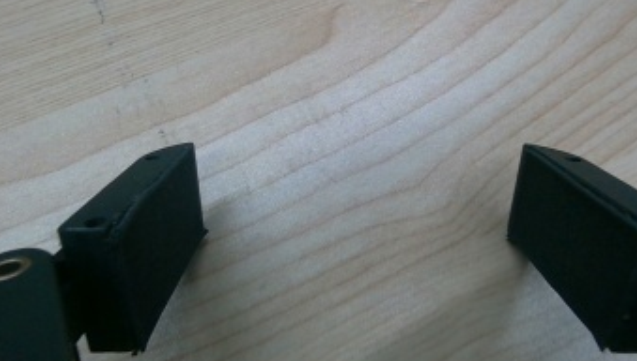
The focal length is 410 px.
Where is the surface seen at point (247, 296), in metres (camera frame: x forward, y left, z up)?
(0.095, 0.016, -0.027)

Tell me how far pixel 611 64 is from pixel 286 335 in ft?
0.406

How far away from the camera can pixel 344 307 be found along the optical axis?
0.309ft

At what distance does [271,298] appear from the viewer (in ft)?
0.312

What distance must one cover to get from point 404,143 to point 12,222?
0.103 m

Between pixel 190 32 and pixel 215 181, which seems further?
pixel 190 32

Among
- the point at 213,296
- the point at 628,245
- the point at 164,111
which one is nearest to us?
the point at 628,245

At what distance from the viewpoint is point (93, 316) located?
0.065 m

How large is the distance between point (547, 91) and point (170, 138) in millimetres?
110

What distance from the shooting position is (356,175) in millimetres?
107

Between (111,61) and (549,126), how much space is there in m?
0.131

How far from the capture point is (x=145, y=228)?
6.8 centimetres

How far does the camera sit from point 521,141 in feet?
0.364

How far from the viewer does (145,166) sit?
0.259 ft

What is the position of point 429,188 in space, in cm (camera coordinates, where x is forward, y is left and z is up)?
(10.6, -2.9, -0.2)

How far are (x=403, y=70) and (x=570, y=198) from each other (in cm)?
6.4

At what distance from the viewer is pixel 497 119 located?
0.114 metres

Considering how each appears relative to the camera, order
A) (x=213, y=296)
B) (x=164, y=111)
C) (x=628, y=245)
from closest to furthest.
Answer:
(x=628, y=245) < (x=213, y=296) < (x=164, y=111)

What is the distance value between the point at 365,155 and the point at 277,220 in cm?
2.9

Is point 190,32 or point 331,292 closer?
point 331,292

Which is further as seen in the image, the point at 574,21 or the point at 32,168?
the point at 574,21

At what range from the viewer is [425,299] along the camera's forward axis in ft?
0.310

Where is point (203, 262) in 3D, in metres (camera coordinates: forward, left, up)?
(0.099, 0.027, -0.019)
